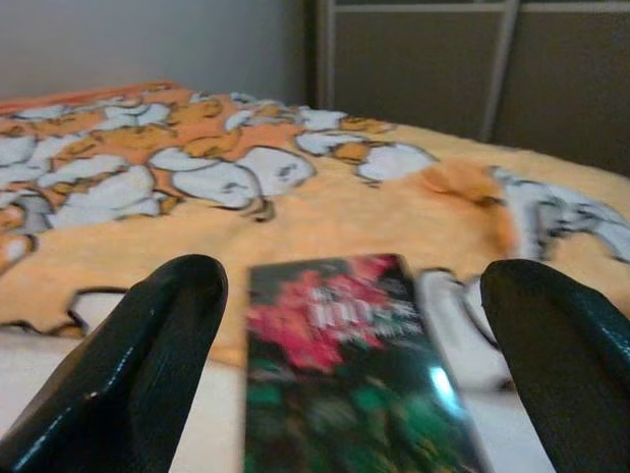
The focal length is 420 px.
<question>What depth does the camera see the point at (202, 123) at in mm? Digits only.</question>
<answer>820</answer>
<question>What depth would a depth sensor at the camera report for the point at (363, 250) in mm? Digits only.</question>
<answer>396</answer>
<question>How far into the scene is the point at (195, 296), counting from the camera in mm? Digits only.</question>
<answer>83</answer>
